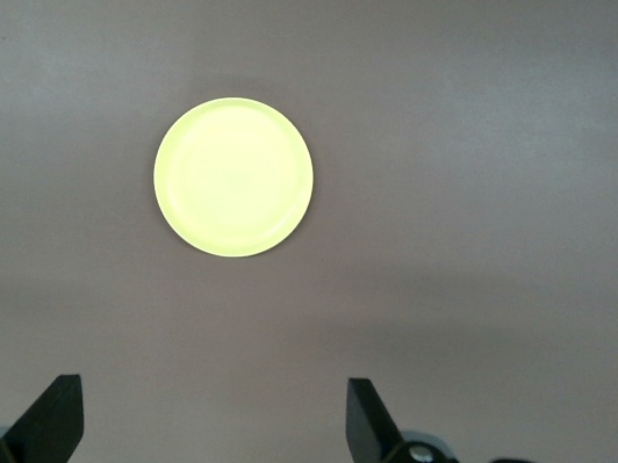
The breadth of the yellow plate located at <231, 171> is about 18 centimeters.
